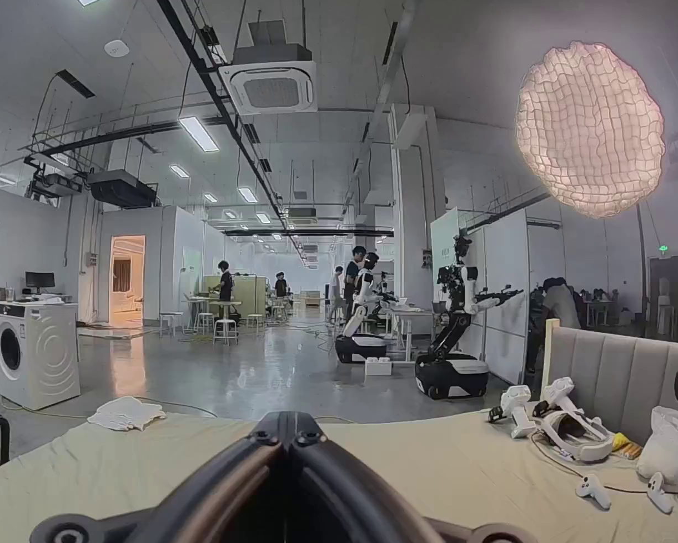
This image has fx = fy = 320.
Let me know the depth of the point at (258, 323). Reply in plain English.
The camera is 23.0 ft from the point at (258, 323).
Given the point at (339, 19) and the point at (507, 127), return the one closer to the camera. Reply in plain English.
The point at (339, 19) is the nearer one.
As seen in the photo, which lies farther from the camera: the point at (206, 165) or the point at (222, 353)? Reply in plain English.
That's the point at (206, 165).
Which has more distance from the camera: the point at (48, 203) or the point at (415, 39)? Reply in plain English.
That would be the point at (48, 203).
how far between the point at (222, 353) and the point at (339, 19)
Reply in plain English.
Somewhere around 18.6 ft.
